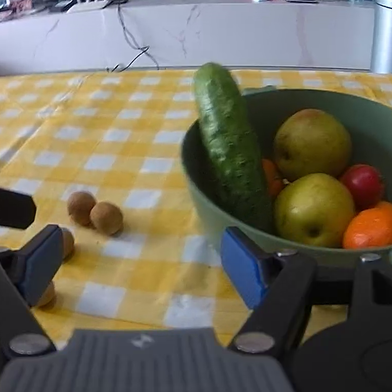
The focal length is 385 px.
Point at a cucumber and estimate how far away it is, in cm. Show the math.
Position in the image: (230, 156)
Endpoints: (207, 157), (257, 142)
Size in the image = sqrt((257 - 207)^2 + (157 - 142)^2) = 52 px
Physical size ≈ 3.6 cm
Distance from the camera = focal length * physical size / size in the image = 385 * 3.6 / 52 = 26.7 cm
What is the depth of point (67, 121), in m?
0.500
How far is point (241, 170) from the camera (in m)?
0.243
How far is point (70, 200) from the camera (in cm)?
32.0
